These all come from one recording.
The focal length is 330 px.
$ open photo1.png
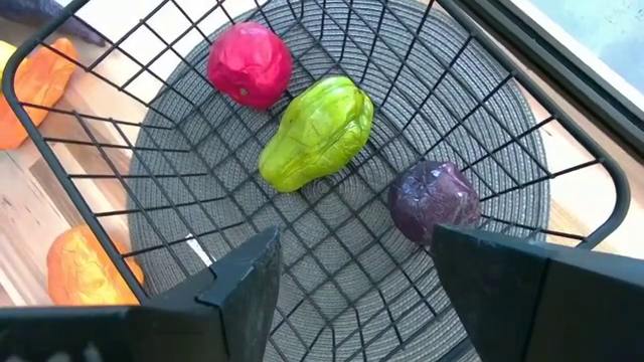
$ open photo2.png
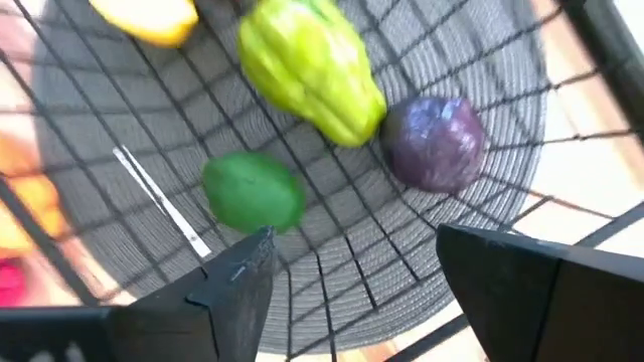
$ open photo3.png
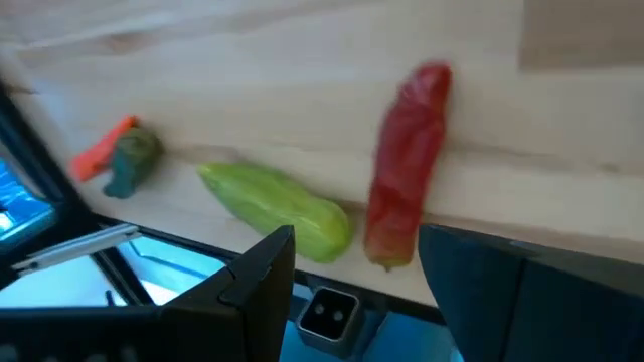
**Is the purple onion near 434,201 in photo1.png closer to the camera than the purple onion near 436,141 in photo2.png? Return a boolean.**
False

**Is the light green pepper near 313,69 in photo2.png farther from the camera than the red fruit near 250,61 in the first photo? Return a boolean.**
False

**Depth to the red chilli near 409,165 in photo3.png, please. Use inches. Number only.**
7

